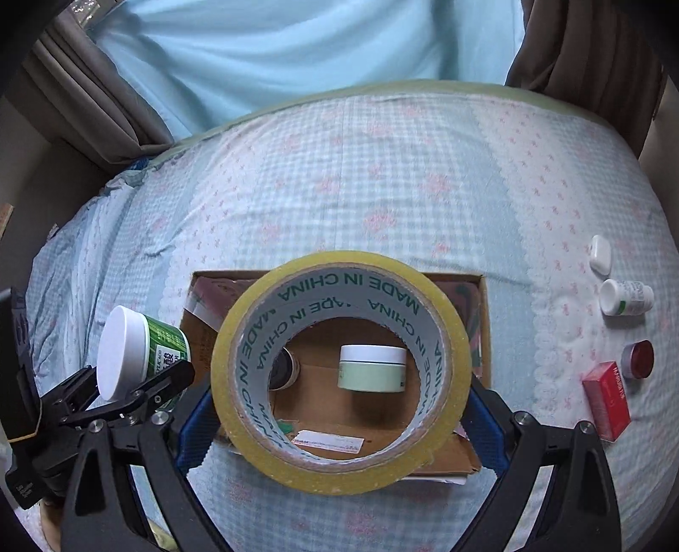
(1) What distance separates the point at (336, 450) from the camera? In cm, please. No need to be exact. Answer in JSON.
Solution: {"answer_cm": 20}
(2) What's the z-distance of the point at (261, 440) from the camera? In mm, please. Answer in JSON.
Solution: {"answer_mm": 72}
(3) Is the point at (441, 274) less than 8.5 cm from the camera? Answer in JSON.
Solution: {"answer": false}
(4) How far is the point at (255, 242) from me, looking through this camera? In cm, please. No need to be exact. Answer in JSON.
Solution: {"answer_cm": 39}
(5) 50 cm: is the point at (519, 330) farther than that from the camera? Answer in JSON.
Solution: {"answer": false}
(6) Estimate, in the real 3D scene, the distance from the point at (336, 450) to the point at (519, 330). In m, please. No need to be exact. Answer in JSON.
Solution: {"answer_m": 0.24}
